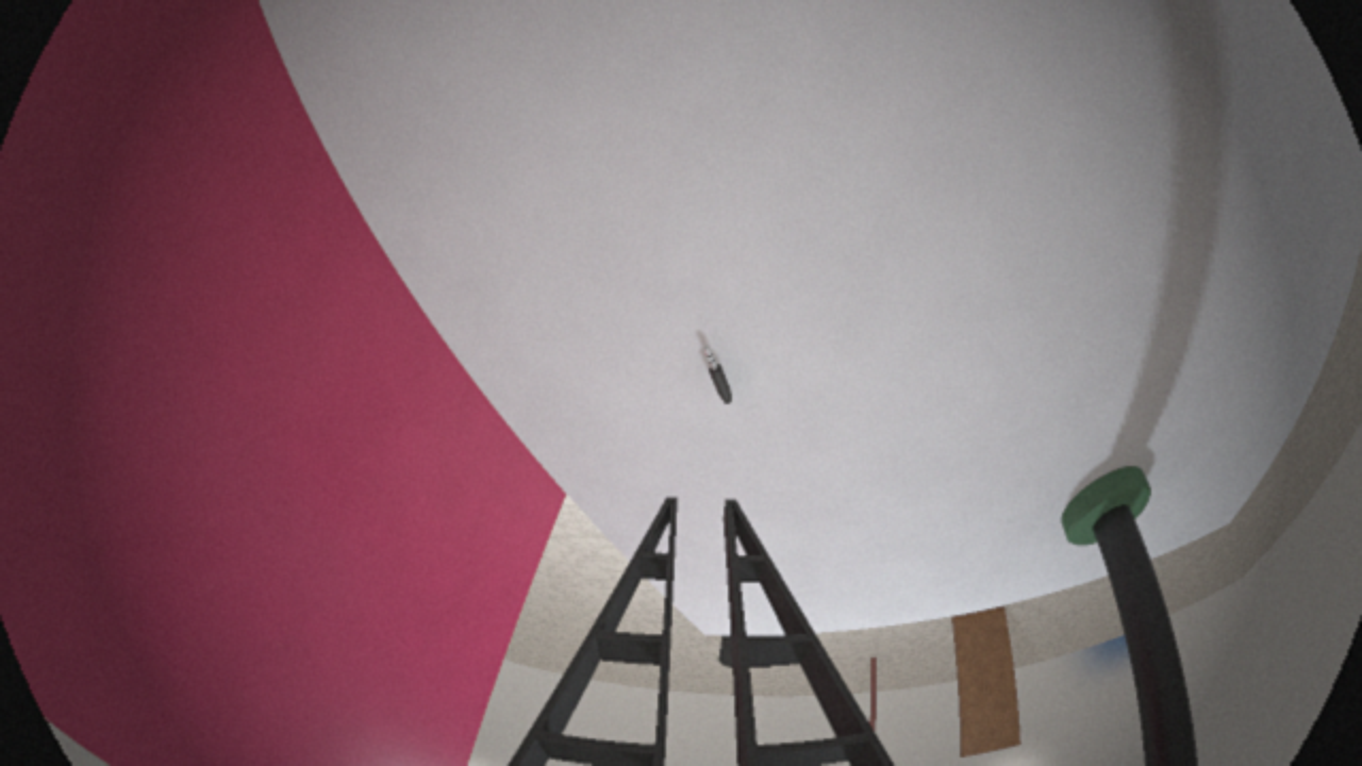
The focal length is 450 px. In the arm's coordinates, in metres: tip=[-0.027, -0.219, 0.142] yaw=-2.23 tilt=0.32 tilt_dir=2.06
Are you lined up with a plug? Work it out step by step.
Plug: pixel (720, 377)
Where the gripper would land: (730, 326)
Gap right in the picture ≈ -0.001 m
Gap up in the picture ≈ -0.028 m
Picture right, in the arm's axes = (cos(yaw), sin(yaw)) = (cos(-2.23), sin(-2.23)) = (-0.612, -0.790)
Picture up, in the arm's axes = (-sin(yaw), cos(yaw)) = (0.790, -0.612)
Move = gap right × picture right + gap up × picture up = -0.001 × (-0.612, -0.790) + (-0.028) × (0.790, -0.612) = (-0.022, 0.018) m
New position = tip + move = (-0.027, -0.219) + (-0.022, 0.018) = (-0.049, -0.201) m
Distance to move = √((-0.022)² + 0.018²) = 0.028 m
Lined up (within 0.02 m)? 0.028 ≥ 0.02, so no
